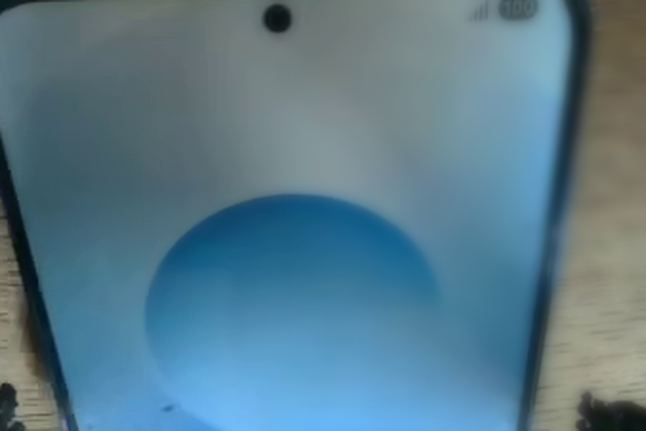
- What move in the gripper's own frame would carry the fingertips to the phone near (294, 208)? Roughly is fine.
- Left: 2 millimeters / up: 36 millimeters / forward: 3 millimeters
